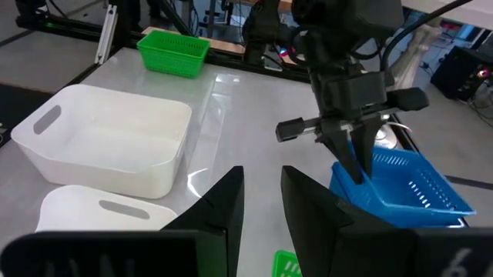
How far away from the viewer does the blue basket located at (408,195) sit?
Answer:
Maybe 38.8 cm.
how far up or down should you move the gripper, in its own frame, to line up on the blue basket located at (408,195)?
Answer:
The up/down offset of the blue basket located at (408,195) from the tool axis, in gripper coordinates, is 16.2 cm down.
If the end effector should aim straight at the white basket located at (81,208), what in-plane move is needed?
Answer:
Move 18.2 cm left and 10.3 cm down to align with the white basket located at (81,208).
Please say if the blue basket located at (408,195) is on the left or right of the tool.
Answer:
right
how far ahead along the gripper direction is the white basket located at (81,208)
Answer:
It's 12.2 cm.
